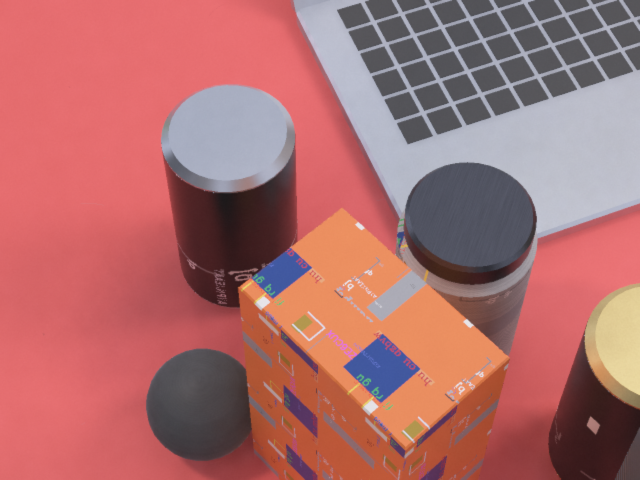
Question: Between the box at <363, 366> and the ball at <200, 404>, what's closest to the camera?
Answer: the box

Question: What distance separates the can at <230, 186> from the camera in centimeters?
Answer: 65.4 centimeters

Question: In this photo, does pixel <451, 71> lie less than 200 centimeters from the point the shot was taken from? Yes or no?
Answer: yes

